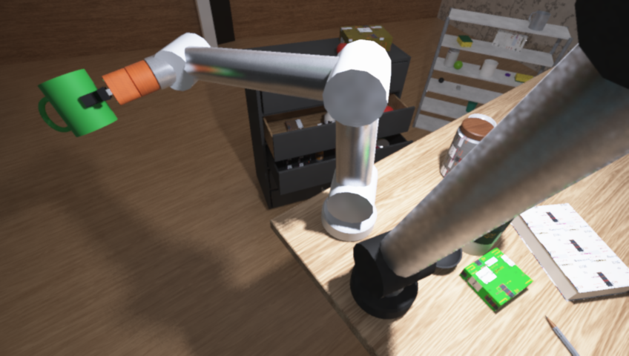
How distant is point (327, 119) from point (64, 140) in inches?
78.27

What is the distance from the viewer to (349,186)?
538 mm

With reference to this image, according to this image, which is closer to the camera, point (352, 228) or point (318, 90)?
point (318, 90)

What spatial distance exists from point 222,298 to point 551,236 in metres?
1.322

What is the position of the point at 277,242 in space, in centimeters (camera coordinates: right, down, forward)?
(-19.9, 35.3, 169.2)

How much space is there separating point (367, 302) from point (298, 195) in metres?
1.362

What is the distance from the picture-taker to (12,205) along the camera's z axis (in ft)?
5.920

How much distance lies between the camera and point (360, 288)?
51.3 cm

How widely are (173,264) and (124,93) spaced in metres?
1.217

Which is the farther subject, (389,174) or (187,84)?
(389,174)

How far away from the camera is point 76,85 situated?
1.789 ft

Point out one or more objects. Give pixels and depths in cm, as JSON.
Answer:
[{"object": "book", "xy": [571, 253], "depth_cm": 57.5}, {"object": "mug", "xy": [73, 105], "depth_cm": 54.7}, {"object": "box", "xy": [495, 279], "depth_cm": 54.1}]

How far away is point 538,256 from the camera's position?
1.967 ft

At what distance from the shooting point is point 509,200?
237mm

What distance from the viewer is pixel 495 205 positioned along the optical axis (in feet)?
0.817

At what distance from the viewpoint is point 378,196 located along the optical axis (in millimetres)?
705

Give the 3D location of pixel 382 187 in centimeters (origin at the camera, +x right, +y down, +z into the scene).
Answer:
(15.8, 2.2, 72.6)
